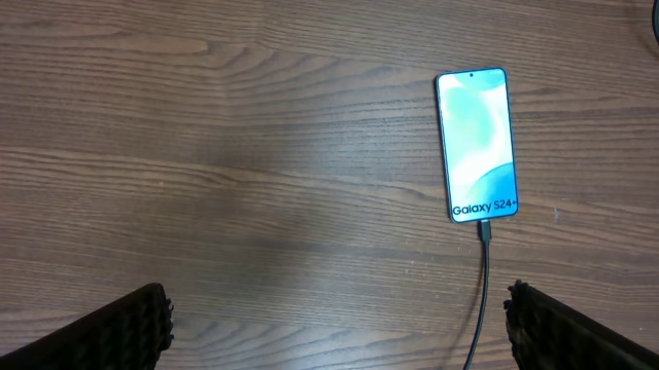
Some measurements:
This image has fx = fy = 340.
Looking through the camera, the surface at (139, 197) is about 13.2 in away.
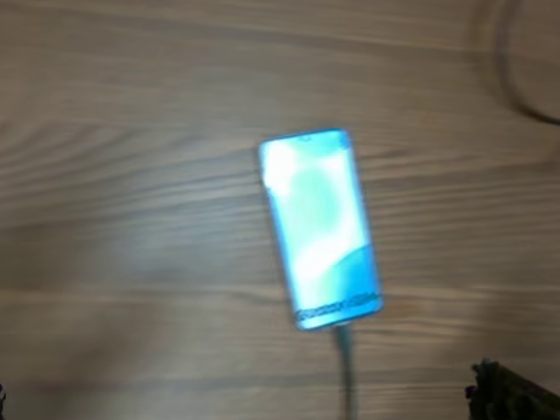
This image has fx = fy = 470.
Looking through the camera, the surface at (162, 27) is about 14.4 in away.
